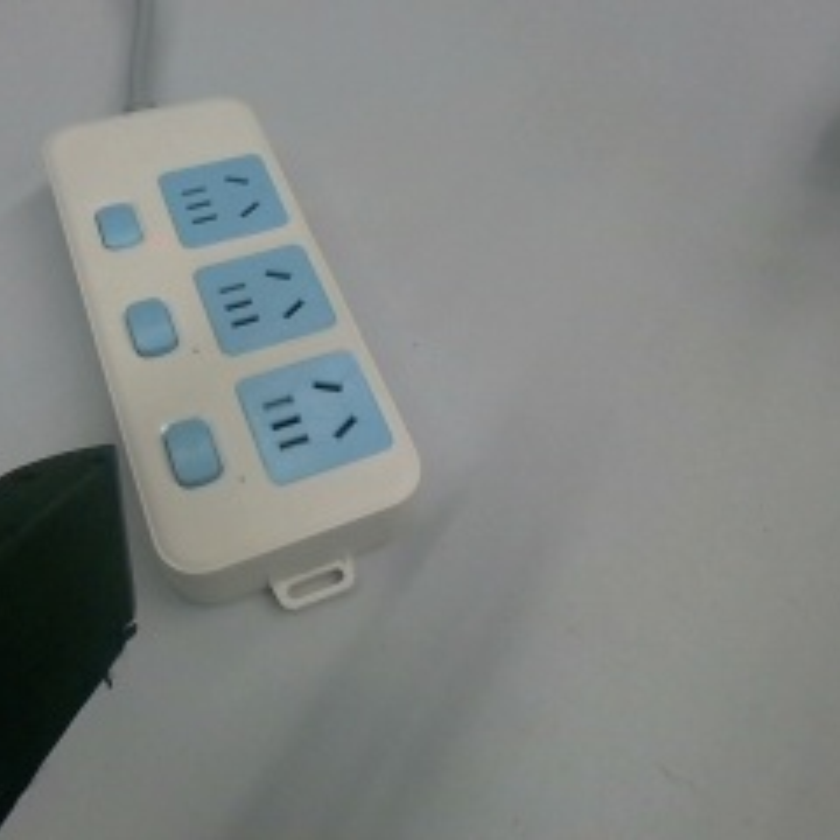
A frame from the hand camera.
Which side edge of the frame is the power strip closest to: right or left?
left
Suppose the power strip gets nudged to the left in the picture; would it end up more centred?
no
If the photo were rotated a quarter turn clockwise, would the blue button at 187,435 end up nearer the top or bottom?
top
